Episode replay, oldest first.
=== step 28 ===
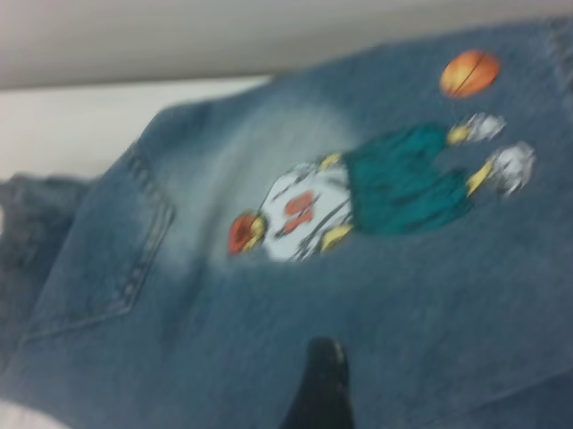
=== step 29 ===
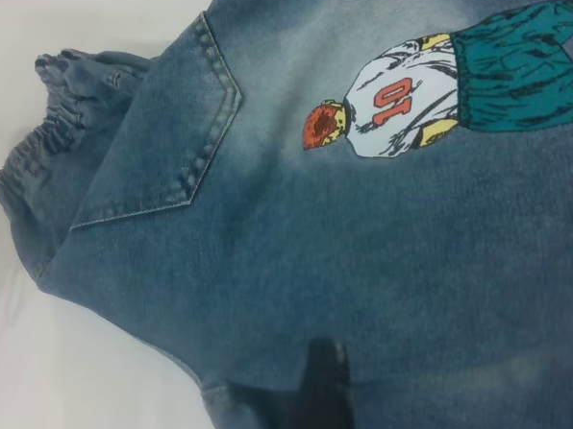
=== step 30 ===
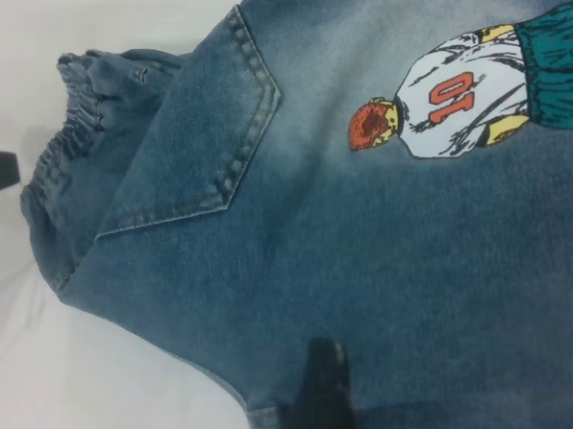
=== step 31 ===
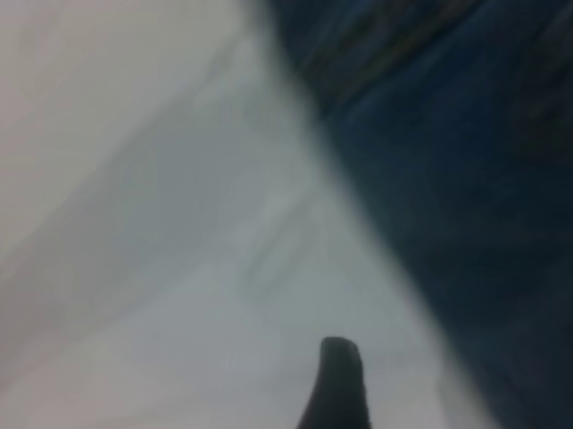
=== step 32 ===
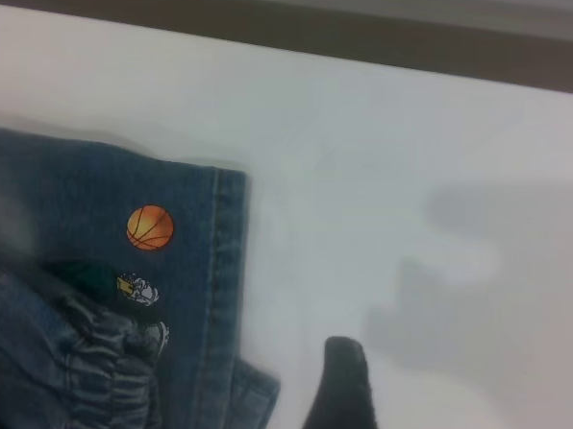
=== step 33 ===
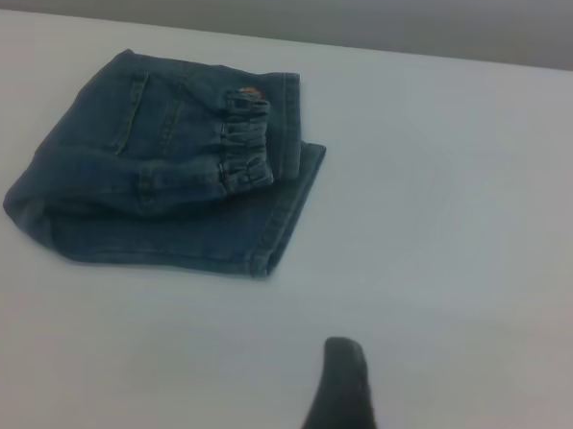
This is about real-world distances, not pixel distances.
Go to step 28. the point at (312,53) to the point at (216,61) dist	3.8 inches
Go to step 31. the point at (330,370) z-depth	4.2 inches
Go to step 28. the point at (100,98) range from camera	22.7 inches
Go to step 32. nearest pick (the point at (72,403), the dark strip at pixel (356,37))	The point at (72,403)
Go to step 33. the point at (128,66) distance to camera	25.4 inches
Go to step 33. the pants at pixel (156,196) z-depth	20.6 inches
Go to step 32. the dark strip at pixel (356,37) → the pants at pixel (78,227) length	8.7 inches
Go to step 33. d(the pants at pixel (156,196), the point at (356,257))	7.5 inches
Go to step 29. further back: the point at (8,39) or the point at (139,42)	The point at (8,39)
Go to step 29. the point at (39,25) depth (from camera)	22.2 inches
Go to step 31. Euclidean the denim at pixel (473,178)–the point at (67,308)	9.5 inches
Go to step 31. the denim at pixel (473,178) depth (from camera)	10.7 inches
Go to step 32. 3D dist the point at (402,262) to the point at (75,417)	8.3 inches
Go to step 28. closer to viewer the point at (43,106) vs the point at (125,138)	The point at (125,138)
